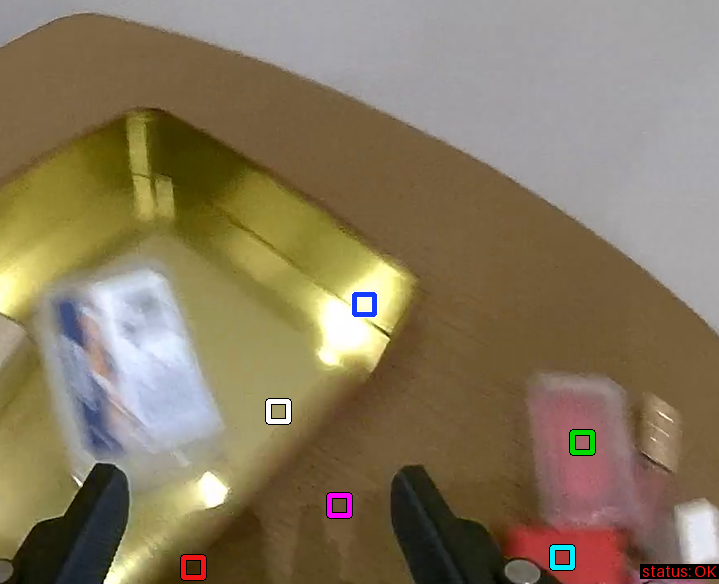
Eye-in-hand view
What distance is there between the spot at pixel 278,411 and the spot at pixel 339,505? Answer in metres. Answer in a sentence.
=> The real-world distance between the spot at pixel 278,411 and the spot at pixel 339,505 is approximately 0.048 meters.
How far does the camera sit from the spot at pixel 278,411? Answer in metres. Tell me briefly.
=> The spot at pixel 278,411 sits 0.207 meters from the camera.
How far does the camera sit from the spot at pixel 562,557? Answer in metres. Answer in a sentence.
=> Looking through the camera, the spot at pixel 562,557 is about 0.189 meters away.
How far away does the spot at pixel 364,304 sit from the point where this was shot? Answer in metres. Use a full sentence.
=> The distance between the camera and the spot at pixel 364,304 comes out to 0.246 meters.
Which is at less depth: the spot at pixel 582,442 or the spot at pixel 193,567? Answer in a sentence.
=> Depth-wise, of the spot at pixel 582,442 and the spot at pixel 193,567, the nearer is the spot at pixel 193,567.
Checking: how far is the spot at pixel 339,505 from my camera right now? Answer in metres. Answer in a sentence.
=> The spot at pixel 339,505 appears at a camera distance of 0.194 meters.
